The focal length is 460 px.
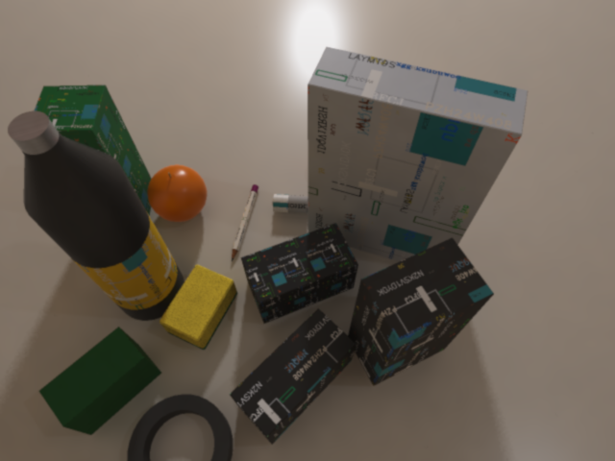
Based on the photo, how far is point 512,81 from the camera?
81.3 cm

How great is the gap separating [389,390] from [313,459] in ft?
0.384

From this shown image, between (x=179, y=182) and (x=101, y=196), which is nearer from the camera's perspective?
(x=101, y=196)

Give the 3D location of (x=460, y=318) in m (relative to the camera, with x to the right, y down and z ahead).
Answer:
(0.147, 0.084, 0.440)

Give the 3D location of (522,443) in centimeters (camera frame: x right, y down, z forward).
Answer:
(24.2, 24.0, 51.6)

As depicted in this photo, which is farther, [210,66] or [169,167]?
[210,66]

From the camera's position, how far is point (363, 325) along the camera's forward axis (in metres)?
0.478

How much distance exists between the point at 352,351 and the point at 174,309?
8.63 inches

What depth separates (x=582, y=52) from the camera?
0.851 m

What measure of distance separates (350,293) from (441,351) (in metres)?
0.134

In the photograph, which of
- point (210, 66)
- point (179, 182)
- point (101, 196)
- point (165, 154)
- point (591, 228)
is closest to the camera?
point (101, 196)

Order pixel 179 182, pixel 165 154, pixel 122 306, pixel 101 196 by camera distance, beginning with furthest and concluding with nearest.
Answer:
pixel 165 154 > pixel 179 182 > pixel 122 306 > pixel 101 196

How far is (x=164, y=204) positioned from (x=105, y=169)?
213 millimetres

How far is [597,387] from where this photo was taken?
546 mm

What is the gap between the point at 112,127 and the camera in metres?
0.548

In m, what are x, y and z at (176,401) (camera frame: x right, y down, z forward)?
(-0.148, 0.194, 0.517)

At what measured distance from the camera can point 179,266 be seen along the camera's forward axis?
630 mm

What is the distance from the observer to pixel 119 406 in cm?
52.9

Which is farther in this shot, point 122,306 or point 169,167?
point 169,167

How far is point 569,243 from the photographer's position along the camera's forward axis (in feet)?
2.118

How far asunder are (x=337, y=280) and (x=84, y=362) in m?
0.299

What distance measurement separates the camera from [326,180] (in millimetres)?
529

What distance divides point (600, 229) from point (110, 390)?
0.675 m
